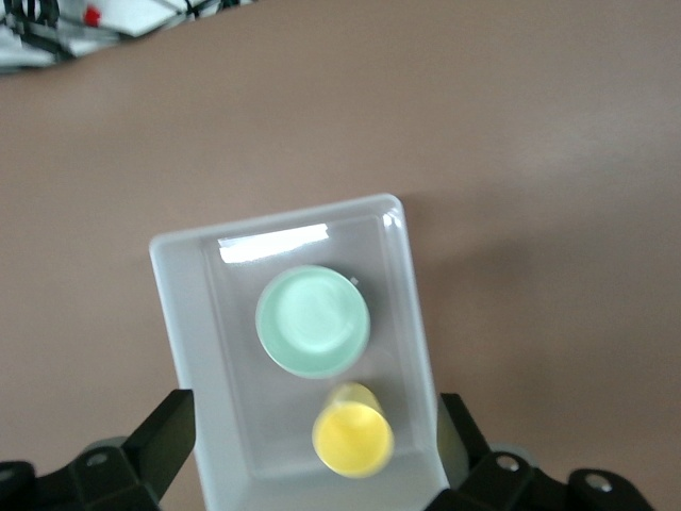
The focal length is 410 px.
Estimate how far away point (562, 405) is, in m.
0.491
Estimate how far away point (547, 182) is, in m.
0.475
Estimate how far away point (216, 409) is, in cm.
46.0
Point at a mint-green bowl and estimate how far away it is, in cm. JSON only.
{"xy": [311, 314], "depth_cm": 49.2}
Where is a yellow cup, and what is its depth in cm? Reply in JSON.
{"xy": [353, 441], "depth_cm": 42.7}
